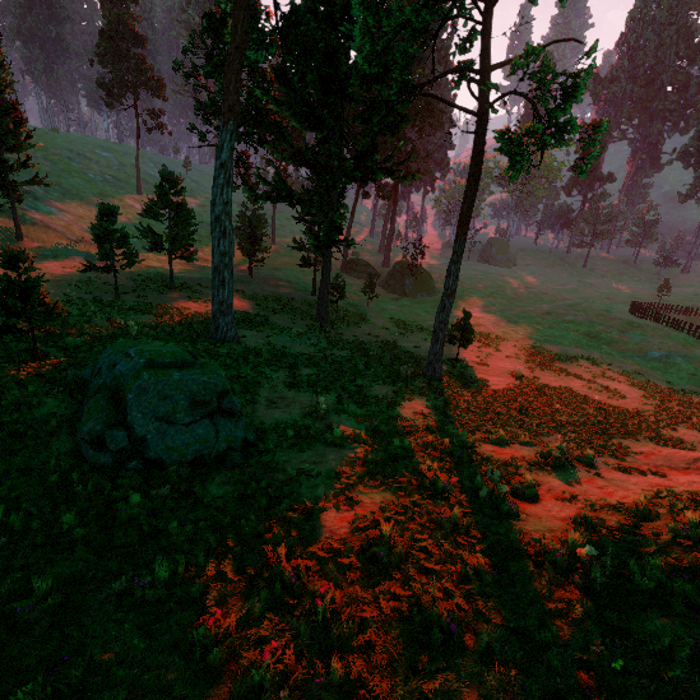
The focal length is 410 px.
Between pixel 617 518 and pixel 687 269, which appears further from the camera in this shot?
pixel 687 269

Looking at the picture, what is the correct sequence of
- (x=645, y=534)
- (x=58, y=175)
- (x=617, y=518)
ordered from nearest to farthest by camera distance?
(x=645, y=534)
(x=617, y=518)
(x=58, y=175)

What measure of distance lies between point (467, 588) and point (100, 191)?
65.8 m

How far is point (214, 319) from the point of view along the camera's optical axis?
21.9 metres

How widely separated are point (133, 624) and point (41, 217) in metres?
47.2

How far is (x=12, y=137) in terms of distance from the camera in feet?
107

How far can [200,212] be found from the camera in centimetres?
6912

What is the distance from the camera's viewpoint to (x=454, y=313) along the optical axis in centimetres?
4535

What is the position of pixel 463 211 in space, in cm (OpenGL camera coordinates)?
(538, 658, -1934)

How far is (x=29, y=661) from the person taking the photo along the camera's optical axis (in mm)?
4562

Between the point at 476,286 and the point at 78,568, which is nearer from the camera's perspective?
the point at 78,568

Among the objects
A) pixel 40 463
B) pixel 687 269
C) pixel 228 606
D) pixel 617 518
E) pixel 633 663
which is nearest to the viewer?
pixel 633 663

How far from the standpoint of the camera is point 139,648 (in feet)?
15.5

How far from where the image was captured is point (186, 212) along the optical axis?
3019cm

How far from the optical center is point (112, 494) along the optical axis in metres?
7.87

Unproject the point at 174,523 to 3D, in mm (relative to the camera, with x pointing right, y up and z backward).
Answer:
(-2961, -2919, -6864)

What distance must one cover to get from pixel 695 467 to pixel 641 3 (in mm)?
107548

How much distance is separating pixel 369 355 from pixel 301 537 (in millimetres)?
18430

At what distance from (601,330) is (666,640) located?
142 feet

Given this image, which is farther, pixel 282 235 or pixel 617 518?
pixel 282 235

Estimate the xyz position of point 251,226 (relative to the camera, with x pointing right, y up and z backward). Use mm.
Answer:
(-9866, 12453, -41209)

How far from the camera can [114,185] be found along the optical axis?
61337 millimetres

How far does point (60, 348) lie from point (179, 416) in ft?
27.4
